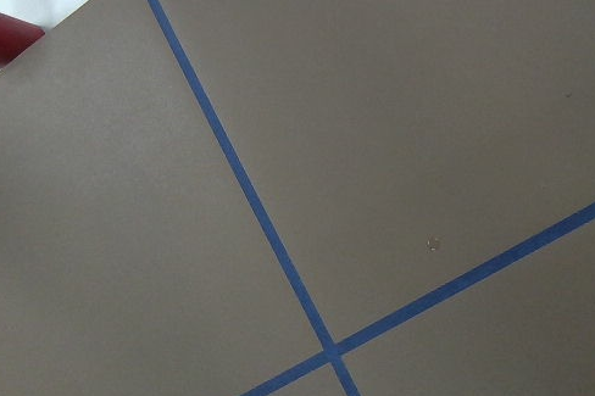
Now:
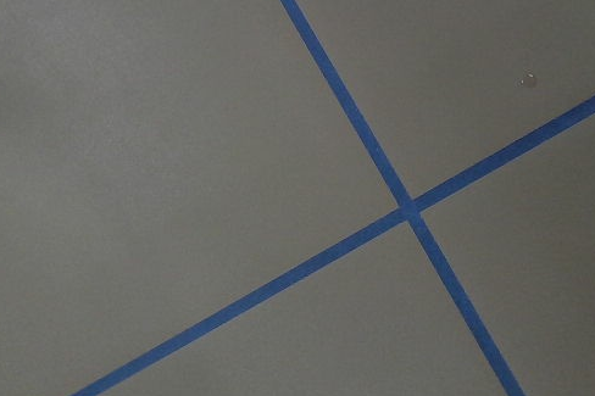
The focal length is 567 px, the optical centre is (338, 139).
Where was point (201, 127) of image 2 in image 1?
[160, 266]
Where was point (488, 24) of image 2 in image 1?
[399, 191]
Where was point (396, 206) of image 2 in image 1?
[321, 349]
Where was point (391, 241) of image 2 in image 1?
[317, 380]
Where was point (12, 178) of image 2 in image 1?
[3, 300]
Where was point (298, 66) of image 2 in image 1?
[240, 218]
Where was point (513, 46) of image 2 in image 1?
[420, 212]
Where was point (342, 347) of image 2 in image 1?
out of view
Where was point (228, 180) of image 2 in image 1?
[181, 316]
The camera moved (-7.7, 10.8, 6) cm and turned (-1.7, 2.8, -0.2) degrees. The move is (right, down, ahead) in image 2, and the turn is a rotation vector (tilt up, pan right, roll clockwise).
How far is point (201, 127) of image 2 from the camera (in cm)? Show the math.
In image 1: (160, 266)
Lens distortion: small
Corrected for the turn = (160, 266) rotated by (1.7, -2.8, 0.2) degrees = (130, 250)
Parallax in y = 250 - 127 = 123 px
Pixels from centre = 250 - 139 = 111 px
Depth = (focal length * move down - pixels from centre * move ahead) / parallax = (567 * 10.8 - 111 * 6) / 123 = (6123.6 - 666) / 123 = 5457.6 / 123 = 44.4 cm
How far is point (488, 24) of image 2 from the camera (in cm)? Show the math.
In image 1: (399, 191)
Lens distortion: small
Corrected for the turn = (399, 191) rotated by (1.7, -2.8, 0.2) degrees = (371, 174)
Parallax in y = 174 - 24 = 150 px
Pixels from centre = 174 - 139 = 35 px
Depth = (focal length * move down - pixels from centre * move ahead) / parallax = (567 * 10.8 - 35 * 6) / 150 = (6123.6 - 210) / 150 = 5913.6 / 150 = 39.4 cm
